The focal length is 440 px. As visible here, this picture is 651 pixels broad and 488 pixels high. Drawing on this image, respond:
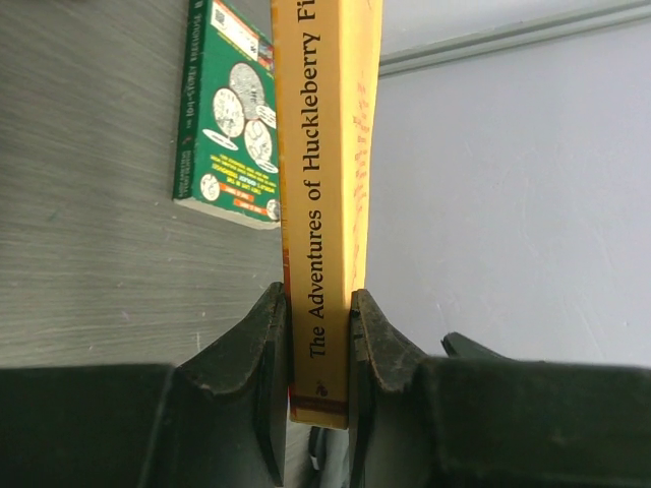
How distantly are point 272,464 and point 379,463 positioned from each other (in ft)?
0.15

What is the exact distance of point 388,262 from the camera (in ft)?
2.41

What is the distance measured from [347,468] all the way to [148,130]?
0.47 metres

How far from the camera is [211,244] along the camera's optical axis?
1.344 ft

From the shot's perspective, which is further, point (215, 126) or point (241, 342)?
point (215, 126)

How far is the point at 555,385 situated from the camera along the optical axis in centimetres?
3.4

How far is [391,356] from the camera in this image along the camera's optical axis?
8.7 centimetres

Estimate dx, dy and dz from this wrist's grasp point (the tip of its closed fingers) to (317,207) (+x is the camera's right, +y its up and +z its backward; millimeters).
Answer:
(1, 28, 33)

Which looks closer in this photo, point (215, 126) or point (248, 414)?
point (248, 414)

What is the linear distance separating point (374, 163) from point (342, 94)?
67.3cm

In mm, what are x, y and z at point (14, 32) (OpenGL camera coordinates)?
(-185, 126, -259)

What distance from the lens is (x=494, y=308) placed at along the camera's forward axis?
25.94 inches

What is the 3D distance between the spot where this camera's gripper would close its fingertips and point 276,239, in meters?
0.37

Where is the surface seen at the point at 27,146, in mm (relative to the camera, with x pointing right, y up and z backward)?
(-180, 59, -262)

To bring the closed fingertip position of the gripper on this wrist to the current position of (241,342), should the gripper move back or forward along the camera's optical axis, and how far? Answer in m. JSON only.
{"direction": "back", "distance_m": 0.054}

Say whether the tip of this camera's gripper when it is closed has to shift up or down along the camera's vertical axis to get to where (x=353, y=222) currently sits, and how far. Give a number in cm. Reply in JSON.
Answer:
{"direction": "up", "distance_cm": 2.5}

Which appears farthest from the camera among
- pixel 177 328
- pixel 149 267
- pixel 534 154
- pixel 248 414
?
pixel 534 154

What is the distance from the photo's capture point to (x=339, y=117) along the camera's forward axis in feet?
0.35

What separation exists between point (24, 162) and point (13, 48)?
67 millimetres

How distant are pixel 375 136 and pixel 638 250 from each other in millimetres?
430

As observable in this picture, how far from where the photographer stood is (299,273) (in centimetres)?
12.3

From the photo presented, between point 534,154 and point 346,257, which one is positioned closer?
point 346,257

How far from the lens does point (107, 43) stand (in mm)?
317

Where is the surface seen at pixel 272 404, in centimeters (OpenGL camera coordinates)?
(-1.2, -3.7, -10.1)

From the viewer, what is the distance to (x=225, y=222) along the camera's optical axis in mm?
429

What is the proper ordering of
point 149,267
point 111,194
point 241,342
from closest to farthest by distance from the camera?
point 241,342
point 111,194
point 149,267

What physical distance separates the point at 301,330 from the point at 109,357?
9.26 inches
